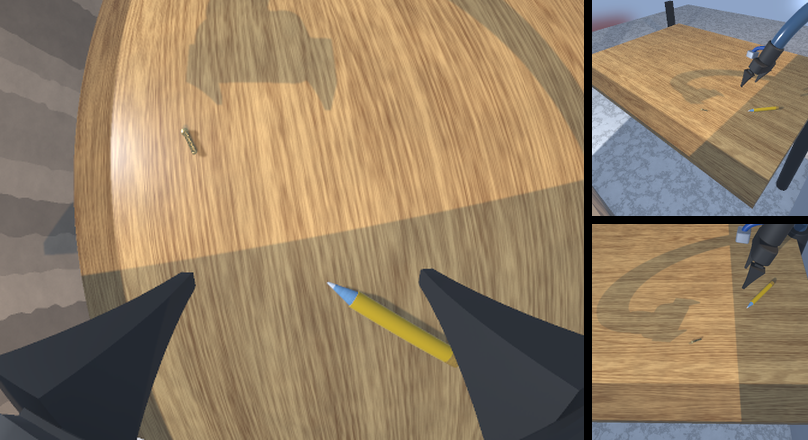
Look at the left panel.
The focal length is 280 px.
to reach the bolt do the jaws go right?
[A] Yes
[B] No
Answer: B
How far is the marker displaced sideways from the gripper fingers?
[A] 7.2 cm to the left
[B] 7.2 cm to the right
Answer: B
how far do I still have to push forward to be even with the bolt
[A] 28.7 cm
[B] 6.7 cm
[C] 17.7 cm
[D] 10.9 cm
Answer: C
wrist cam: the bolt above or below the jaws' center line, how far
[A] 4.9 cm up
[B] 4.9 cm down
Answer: A
